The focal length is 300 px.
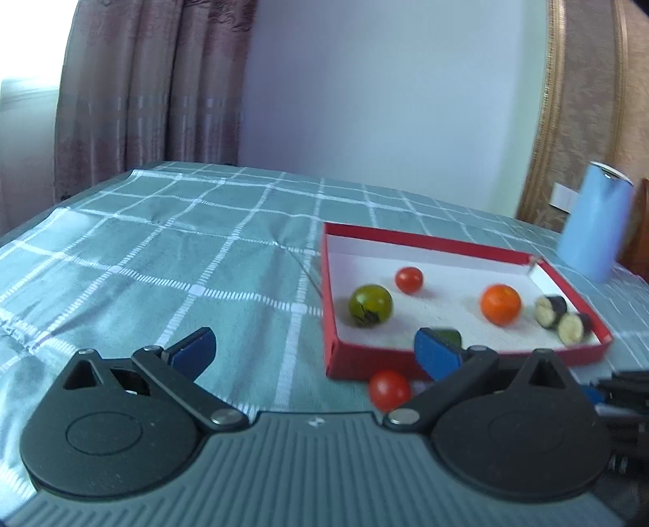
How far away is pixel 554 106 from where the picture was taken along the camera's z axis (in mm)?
730

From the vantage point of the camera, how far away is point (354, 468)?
0.046m

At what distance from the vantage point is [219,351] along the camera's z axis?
0.618 feet

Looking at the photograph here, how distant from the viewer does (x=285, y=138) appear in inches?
48.60

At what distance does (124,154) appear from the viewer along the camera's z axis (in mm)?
735

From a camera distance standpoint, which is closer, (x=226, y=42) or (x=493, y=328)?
(x=493, y=328)

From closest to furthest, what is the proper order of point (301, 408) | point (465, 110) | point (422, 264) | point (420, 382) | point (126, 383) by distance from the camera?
point (126, 383)
point (301, 408)
point (420, 382)
point (422, 264)
point (465, 110)

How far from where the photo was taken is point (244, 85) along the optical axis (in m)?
1.180

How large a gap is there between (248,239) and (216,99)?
3.456ft

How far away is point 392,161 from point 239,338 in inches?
43.14

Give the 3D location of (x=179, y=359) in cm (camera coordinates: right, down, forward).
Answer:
(-5.0, 3.7, 9.8)

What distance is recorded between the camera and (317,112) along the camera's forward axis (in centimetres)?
114.9

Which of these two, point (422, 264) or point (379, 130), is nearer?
point (422, 264)

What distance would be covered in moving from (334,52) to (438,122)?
0.503m

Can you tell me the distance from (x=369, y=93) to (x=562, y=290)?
3.383 feet

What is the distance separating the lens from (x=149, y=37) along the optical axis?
590 millimetres

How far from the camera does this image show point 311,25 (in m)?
0.988

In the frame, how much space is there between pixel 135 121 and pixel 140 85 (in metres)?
0.110

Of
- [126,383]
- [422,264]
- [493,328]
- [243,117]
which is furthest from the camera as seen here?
[243,117]

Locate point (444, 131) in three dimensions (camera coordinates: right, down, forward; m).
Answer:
(0.497, -0.484, 1.027)

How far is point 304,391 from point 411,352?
0.227ft

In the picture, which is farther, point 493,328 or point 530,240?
point 530,240

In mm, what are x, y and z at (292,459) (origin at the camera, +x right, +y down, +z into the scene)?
(-5, 39, 48)
